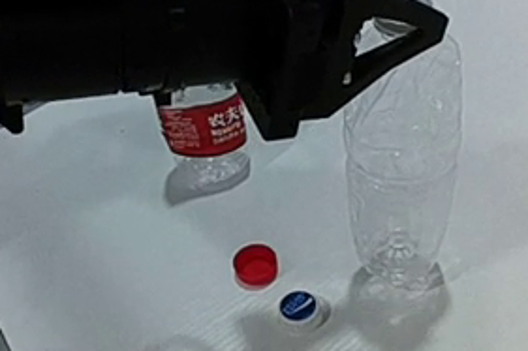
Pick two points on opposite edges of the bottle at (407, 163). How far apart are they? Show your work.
True size: about 6.8 cm
Opposite edges: (346, 163), (457, 163)
Size in the image = 457 - 346 = 111 px
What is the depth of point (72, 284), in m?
0.507
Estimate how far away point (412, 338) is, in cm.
40.4
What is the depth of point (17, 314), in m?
0.490
